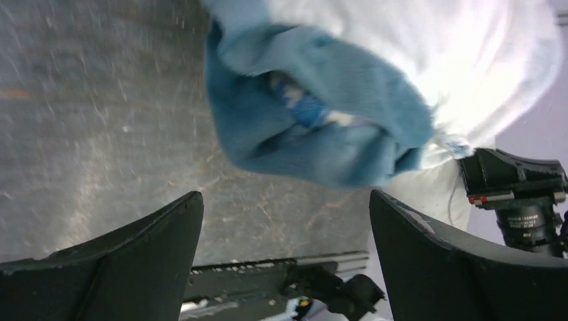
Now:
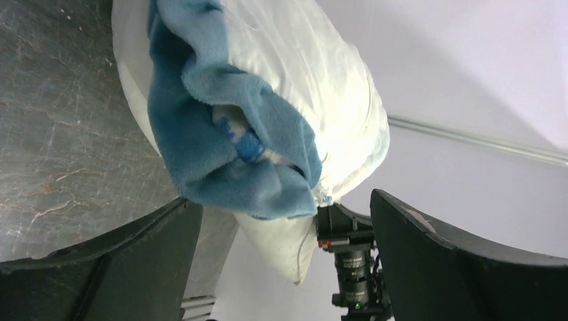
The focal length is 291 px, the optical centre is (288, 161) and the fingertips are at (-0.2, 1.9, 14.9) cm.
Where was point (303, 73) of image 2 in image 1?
[380, 3]
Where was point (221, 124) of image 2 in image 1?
[277, 89]
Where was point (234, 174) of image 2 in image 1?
[293, 140]
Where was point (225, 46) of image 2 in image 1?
[262, 5]
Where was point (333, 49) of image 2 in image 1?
out of view
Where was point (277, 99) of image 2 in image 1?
[340, 46]
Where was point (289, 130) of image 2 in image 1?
[359, 81]
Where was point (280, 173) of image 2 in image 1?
[351, 136]
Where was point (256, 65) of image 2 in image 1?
[308, 14]
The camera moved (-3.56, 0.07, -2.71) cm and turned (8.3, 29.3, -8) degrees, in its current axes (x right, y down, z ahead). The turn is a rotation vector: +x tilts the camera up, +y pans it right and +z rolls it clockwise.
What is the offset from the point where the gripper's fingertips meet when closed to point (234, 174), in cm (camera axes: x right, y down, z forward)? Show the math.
In image 1: (293, 140)
Lens distortion: small
Corrected for the turn = (293, 140) rotated by (-8.3, -29.3, 8) degrees = (132, 173)
Parallax in x = 132 - 234 = -102 px
Pixels from centre = 132 - 288 = -156 px
Depth = (focal length × move right - pixels from centre × move ahead) / parallax = (291 × (-3.56) - (-156) × (-2.71)) / (-102) = (-1035.96 - 422.76) / (-102) = -1458.72 / (-102) = 14.3 cm
Right of the camera = (x - centre x) × depth / focal length = (234 - 288) × 14.3 / 291 = -2.7 cm
Down from the camera = (y - centre y) × depth / focal length = (174 - 161) × 14.3 / 291 = 0.6 cm
Offset = (right, down, depth) - fingertips = (-2.7, 0.6, 14.3) - (-0.2, 1.9, 14.9) = (-2.5, -1.3, -0.6) cm
Would the fingertips close on that exact spot? maybe
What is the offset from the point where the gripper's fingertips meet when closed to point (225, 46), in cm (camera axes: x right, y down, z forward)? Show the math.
In image 1: (262, 5)
Lens distortion: small
Corrected for the turn = (262, 5) rotated by (-8.3, -29.3, 8) degrees = (122, 21)
Parallax in x = 122 - 225 = -103 px
Pixels from centre = 122 - 288 = -166 px
Depth = (focal length × move right - pixels from centre × move ahead) / parallax = (291 × (-3.56) - (-166) × (-2.71)) / (-103) = (-1035.96 - 449.86) / (-103) = -1485.82 / (-103) = 14.4 cm
Right of the camera = (x - centre x) × depth / focal length = (225 - 288) × 14.4 / 291 = -3.1 cm
Down from the camera = (y - centre y) × depth / focal length = (46 - 161) × 14.4 / 291 = -5.7 cm
Offset = (right, down, depth) - fingertips = (-3.1, -5.7, 14.4) - (-0.2, 1.9, 14.9) = (-2.9, -7.6, -0.5) cm
Would the fingertips close on that exact spot? no
